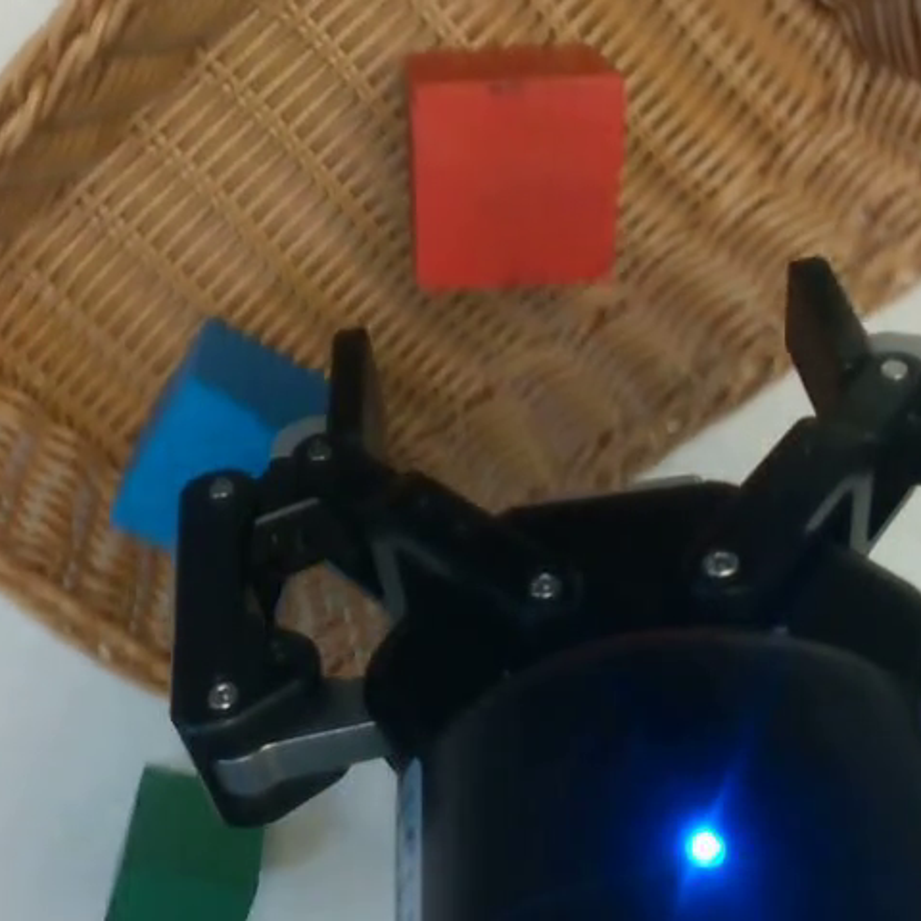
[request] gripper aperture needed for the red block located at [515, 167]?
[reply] 5.0 cm
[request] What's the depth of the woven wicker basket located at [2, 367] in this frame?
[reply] 35.2 cm
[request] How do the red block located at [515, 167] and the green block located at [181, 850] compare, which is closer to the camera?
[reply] The red block
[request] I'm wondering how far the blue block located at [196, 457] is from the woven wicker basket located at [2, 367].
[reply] 8.4 cm
